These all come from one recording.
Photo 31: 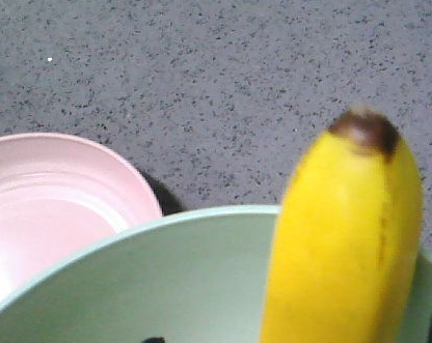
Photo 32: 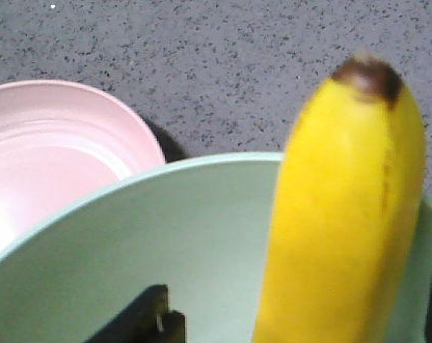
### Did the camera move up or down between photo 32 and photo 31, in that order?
Up.

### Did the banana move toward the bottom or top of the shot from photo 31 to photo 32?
Top.

